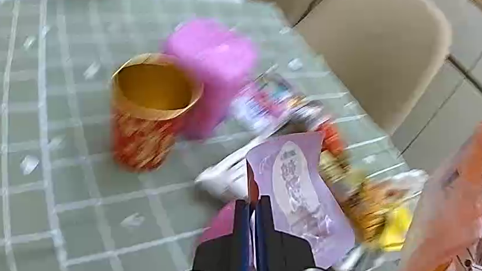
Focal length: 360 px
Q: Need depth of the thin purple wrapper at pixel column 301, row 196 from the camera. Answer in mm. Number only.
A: 154
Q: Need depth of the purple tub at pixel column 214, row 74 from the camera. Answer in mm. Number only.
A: 300
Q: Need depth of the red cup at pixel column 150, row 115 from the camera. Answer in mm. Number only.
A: 254
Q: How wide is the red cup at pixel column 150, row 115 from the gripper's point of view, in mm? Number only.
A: 60
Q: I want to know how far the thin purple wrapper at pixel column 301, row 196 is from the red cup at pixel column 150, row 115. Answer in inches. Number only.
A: 5.6
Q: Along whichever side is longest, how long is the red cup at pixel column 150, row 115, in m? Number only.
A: 0.101
